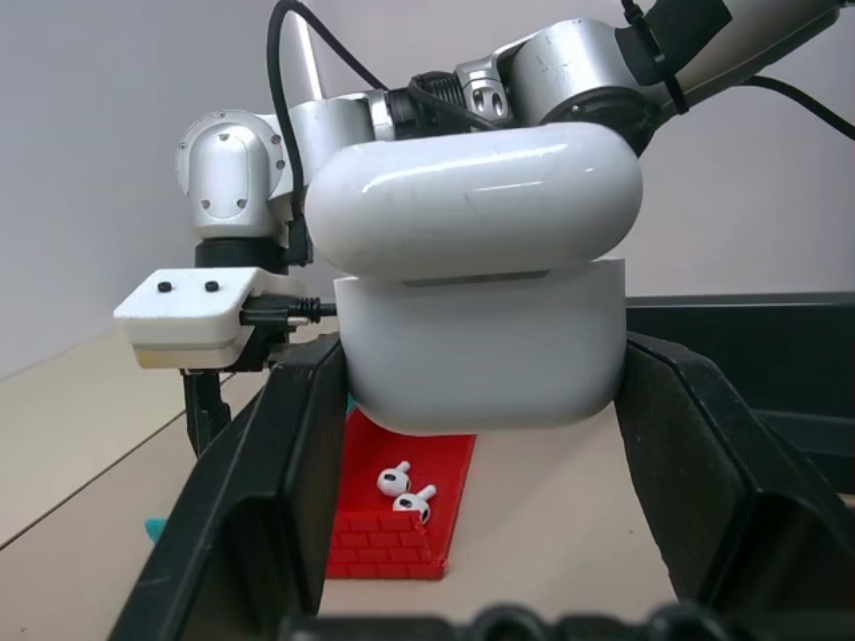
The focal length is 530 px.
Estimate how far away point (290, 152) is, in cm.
26.3
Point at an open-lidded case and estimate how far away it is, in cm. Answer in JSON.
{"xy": [480, 286], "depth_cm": 8.5}
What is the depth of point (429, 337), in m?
0.087
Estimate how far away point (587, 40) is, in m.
0.258
